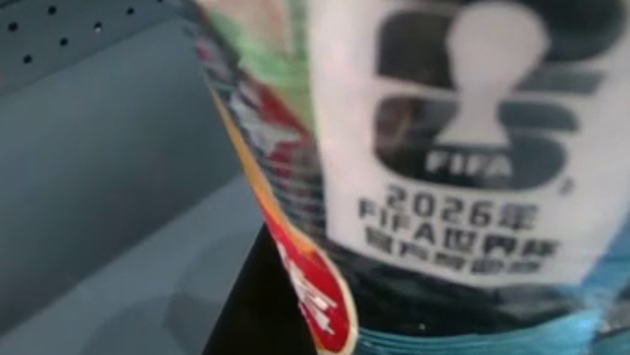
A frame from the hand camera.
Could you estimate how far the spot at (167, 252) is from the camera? Estimated at 308 millimeters.
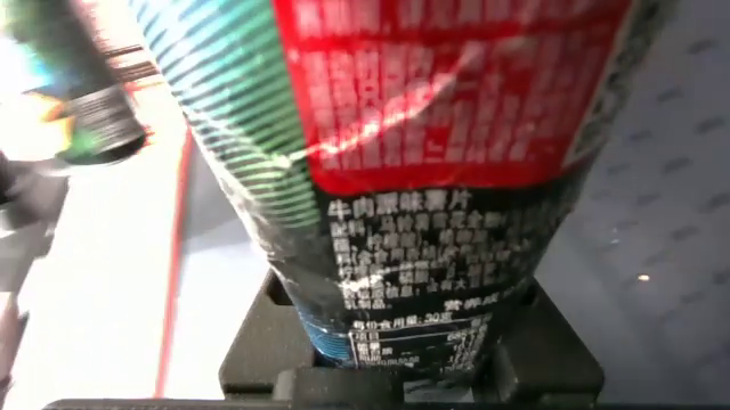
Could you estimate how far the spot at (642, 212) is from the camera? Estimated at 218 millimeters.
